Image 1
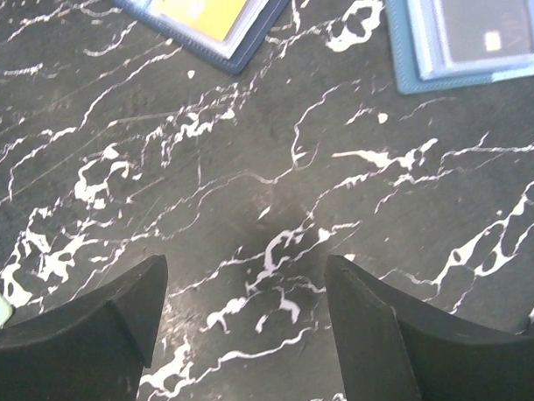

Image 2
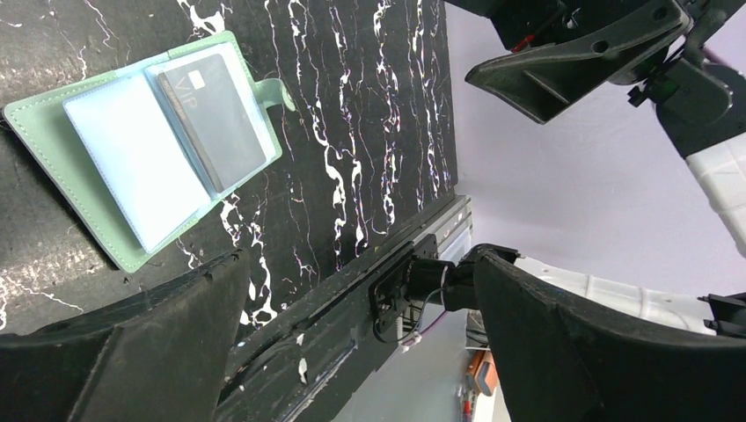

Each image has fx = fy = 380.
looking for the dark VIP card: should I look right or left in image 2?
Left.

